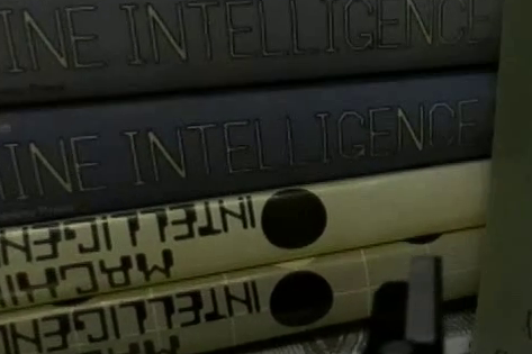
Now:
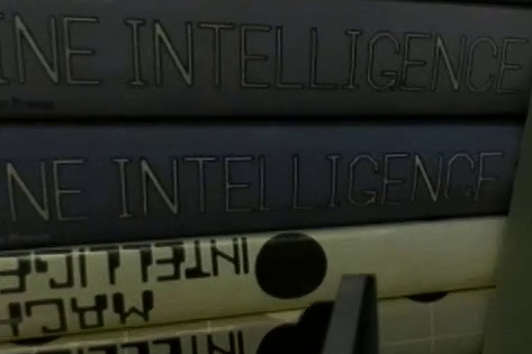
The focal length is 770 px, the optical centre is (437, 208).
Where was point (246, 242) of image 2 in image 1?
[251, 200]
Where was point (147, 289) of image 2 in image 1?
[166, 248]
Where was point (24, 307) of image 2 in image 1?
[58, 271]
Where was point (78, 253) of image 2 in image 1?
[101, 220]
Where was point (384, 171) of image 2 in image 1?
[370, 125]
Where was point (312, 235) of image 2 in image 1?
[310, 189]
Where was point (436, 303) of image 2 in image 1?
[431, 245]
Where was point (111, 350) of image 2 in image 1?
[140, 305]
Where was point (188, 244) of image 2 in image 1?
[198, 205]
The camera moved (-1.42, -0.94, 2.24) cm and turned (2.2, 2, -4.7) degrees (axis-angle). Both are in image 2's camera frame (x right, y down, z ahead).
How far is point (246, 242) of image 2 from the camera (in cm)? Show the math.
Same point in image 1: (251, 200)
Lens distortion: small
With the camera's turn undone = (251, 200) rotated by (-2.2, -2, 4.7) degrees = (222, 213)
Parallax in y = 213 − 242 = -29 px
Pixels from centre = 213 − 208 = 5 px
Depth = (focal length × move down − pixels from centre × move ahead) / parallax = (770 × (-0.94) − 5 × 2.24) / (-29) = (-723.8 − 11.2) / (-29) = -735 / (-29) = 25.3 cm
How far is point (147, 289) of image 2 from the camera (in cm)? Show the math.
Same point in image 1: (166, 248)
Lens distortion: small
With the camera's turn undone = (166, 248) rotated by (-2.2, -2, 4.7) degrees = (131, 255)
Parallax in y = 255 − 289 = -34 px
Pixels from centre = 255 − 208 = 47 px
Depth = (focal length × move down − pixels from centre × move ahead) / parallax = (770 × (-0.94) − 47 × 2.24) / (-34) = (-723.8 − 105.28) / (-34) = -829.08 / (-34) = 24.4 cm
